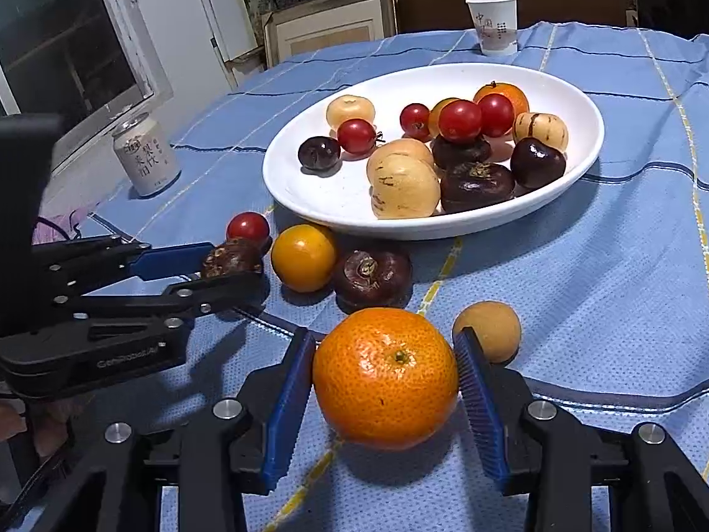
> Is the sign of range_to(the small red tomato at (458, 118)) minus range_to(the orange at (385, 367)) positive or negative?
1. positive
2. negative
1.
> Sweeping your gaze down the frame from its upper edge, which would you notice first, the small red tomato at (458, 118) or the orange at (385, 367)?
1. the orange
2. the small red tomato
2.
